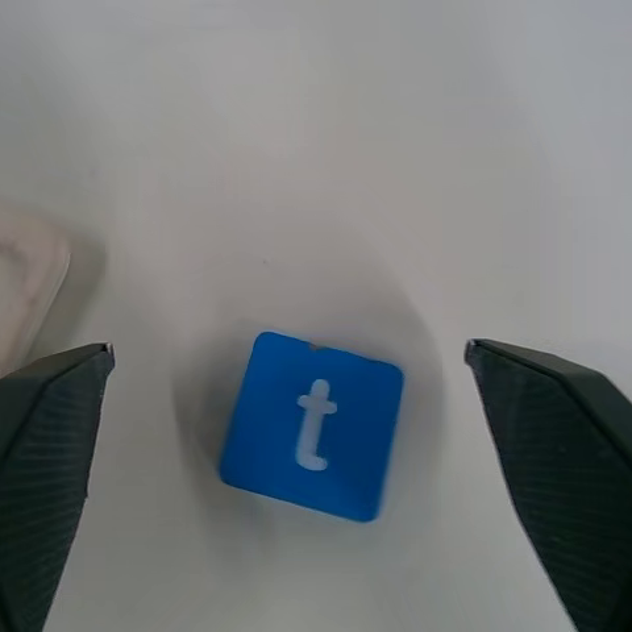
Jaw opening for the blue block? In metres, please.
0.035 meters
